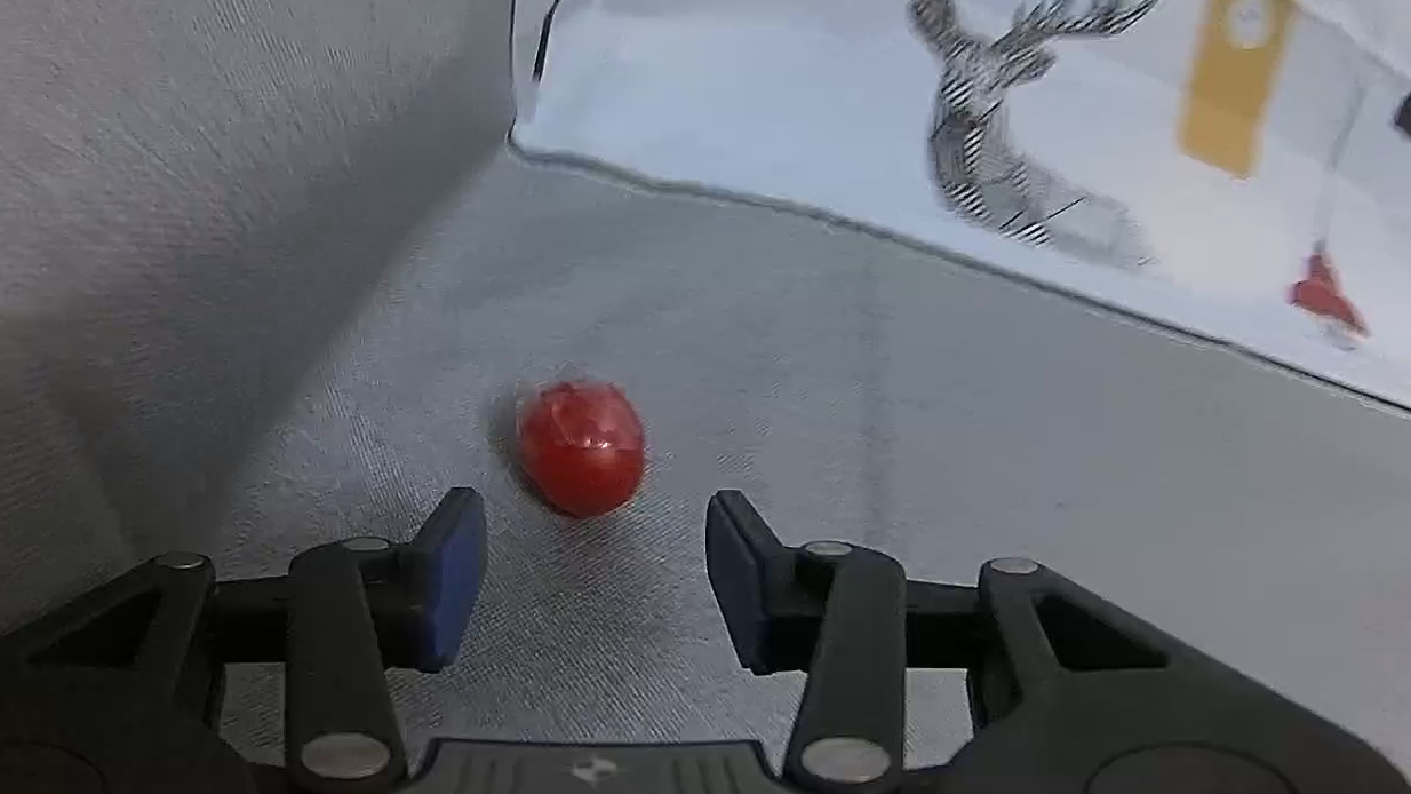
- After mirroring the image left-to-right, would the grey woven bedcover at [853, 410] sit to the left or right of the small round glossy red fruit at [582, 446]?
- Left.
- Would 'it's to the right of the grey woven bedcover at [853, 410]' be a correct hint for locating the small round glossy red fruit at [582, 446] in this photo?
- No.
